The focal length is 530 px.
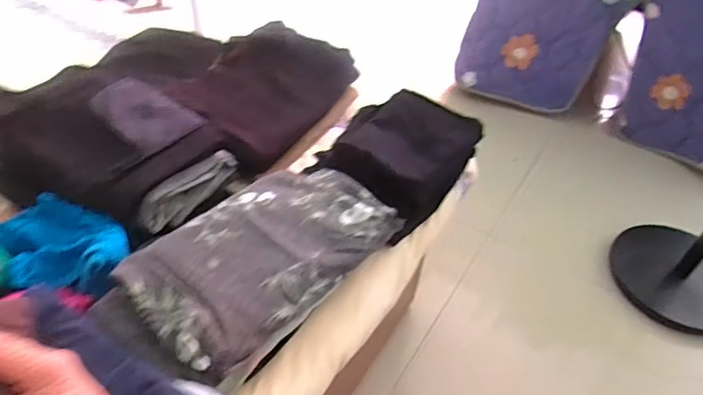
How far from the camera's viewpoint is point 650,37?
1.636 metres

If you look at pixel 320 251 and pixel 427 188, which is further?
pixel 427 188

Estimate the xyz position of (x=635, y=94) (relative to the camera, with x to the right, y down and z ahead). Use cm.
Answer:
(98.6, -35.8, 182.9)

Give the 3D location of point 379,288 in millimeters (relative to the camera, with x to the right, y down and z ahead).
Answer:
(38, 122, 704)

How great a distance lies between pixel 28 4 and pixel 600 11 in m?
1.591

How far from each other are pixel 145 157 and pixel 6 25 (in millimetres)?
794

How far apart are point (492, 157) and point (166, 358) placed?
1.745m

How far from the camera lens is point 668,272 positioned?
1.405m

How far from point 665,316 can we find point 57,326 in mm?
1498

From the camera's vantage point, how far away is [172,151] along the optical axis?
0.723 meters

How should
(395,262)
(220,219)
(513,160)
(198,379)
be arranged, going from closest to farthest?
(198,379), (220,219), (395,262), (513,160)

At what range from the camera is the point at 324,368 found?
0.618 m

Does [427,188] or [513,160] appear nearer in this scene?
[427,188]

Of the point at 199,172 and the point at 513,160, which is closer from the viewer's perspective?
the point at 199,172

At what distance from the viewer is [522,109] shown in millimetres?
1993

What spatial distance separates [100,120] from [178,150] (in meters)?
0.121

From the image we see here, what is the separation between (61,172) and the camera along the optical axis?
710 millimetres

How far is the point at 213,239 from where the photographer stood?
2.001 feet

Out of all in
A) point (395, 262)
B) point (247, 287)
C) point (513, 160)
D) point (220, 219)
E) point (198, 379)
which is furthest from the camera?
point (513, 160)

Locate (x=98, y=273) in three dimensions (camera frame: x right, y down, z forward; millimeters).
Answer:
(-280, 85, 591)

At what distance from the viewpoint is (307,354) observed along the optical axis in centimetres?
60.9

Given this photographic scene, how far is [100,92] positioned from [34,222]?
0.216 meters

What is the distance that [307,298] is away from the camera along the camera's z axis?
58.9 cm
